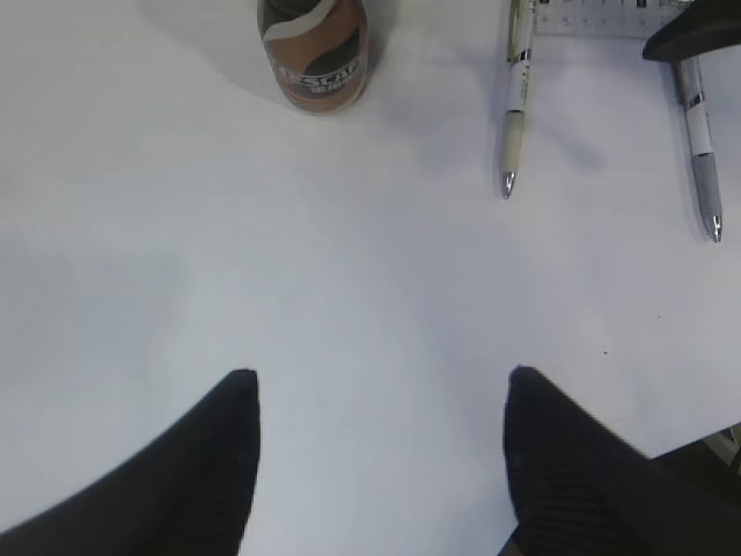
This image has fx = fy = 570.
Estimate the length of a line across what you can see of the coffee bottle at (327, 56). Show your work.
Real span ≈ 5.3 cm
Edges: (269, 56), (367, 56)
Apparent span = 367 − 269 = 98 px
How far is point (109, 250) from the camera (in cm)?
35.6
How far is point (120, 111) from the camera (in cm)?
36.4
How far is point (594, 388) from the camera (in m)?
0.35
